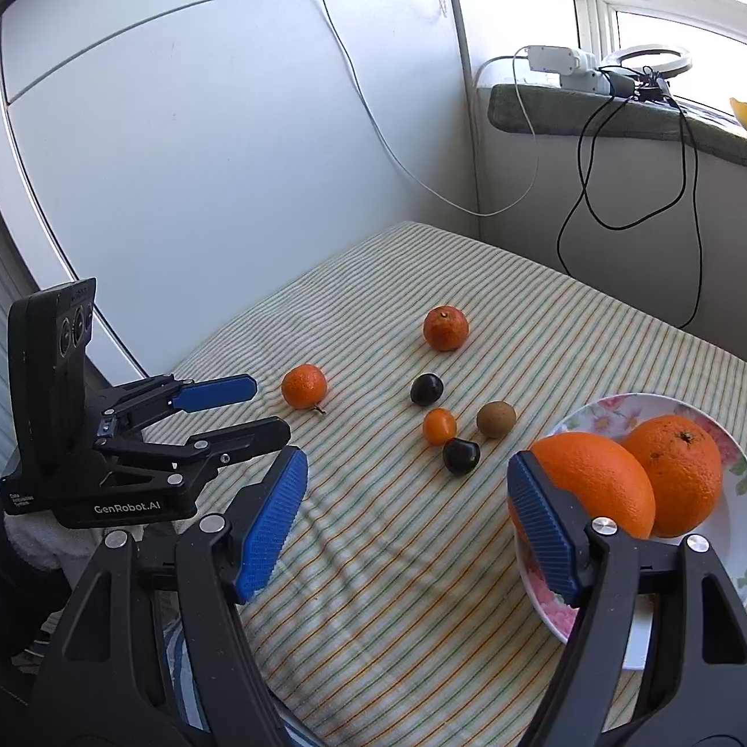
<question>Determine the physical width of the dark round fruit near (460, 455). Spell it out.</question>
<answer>Two centimetres</answer>
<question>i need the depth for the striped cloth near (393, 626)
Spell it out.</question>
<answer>Fifteen centimetres</answer>
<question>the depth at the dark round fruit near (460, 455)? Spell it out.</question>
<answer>Twenty-one centimetres</answer>
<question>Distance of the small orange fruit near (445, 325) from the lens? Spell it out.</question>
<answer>Twenty-nine centimetres</answer>
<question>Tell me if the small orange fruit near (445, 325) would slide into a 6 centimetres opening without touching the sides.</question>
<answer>Yes</answer>
